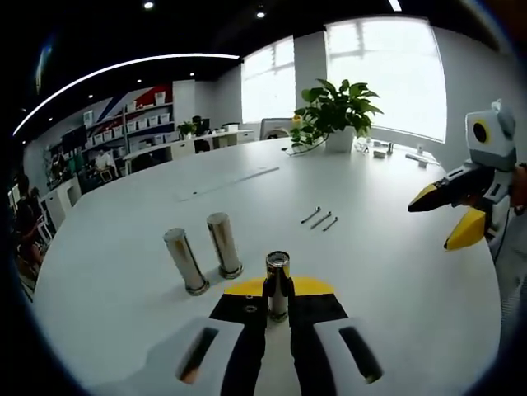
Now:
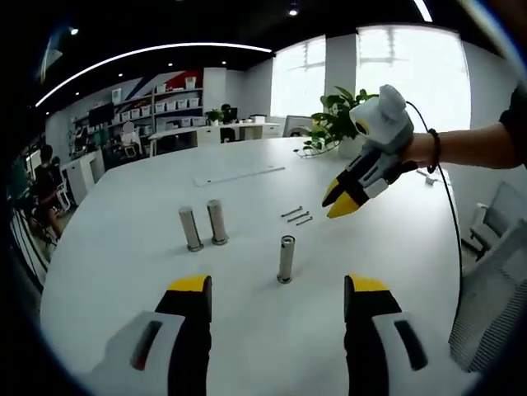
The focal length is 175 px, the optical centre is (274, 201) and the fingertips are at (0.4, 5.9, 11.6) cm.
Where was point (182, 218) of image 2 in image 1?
[170, 247]
